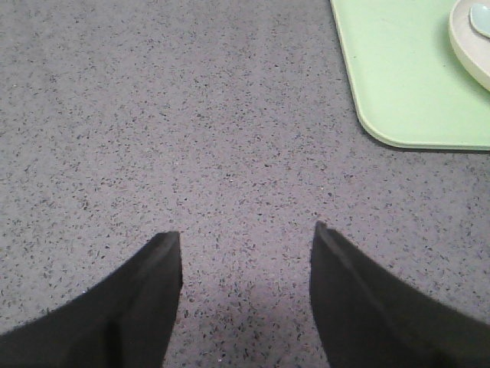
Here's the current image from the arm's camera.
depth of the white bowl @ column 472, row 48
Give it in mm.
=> 392 mm
